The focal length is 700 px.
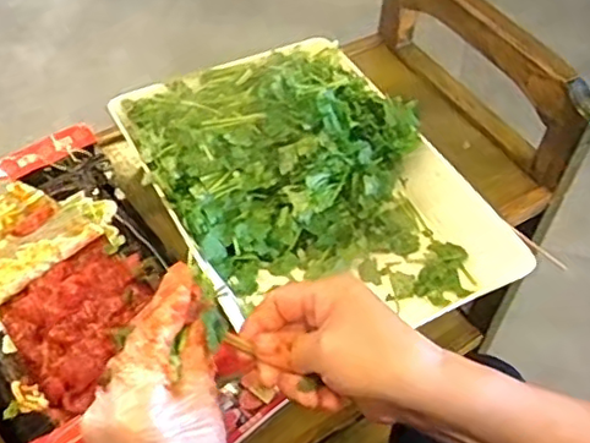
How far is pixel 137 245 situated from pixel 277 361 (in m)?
0.21

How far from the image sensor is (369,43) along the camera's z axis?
2.611 feet

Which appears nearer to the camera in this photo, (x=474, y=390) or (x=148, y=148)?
(x=474, y=390)

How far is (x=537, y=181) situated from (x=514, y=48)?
129 millimetres

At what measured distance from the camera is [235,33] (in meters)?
1.51

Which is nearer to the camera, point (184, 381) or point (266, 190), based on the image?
point (184, 381)

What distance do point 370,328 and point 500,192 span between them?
0.37 metres

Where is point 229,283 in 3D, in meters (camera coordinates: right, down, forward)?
(-0.052, 0.049, 0.568)

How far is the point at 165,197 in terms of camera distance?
1.876 feet

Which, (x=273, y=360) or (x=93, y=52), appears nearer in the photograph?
(x=273, y=360)

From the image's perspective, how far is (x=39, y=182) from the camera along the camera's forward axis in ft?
2.06

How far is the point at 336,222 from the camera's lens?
59.1 cm

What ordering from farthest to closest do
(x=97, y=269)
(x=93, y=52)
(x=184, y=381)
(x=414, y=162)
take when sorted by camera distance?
(x=93, y=52) → (x=414, y=162) → (x=97, y=269) → (x=184, y=381)

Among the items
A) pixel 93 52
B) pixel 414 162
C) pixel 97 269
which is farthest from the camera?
pixel 93 52

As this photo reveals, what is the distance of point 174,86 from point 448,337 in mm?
393

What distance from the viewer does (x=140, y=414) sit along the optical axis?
0.33 m

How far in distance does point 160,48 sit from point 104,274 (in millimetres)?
1086

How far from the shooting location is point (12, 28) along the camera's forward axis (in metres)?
1.62

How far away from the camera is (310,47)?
0.69 meters

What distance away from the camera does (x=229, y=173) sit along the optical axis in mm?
574

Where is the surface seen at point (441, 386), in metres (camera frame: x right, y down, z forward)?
(0.077, 0.087, 0.370)

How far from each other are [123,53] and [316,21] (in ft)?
1.47

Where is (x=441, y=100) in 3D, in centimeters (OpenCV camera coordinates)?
(15.6, -12.9, 73.9)
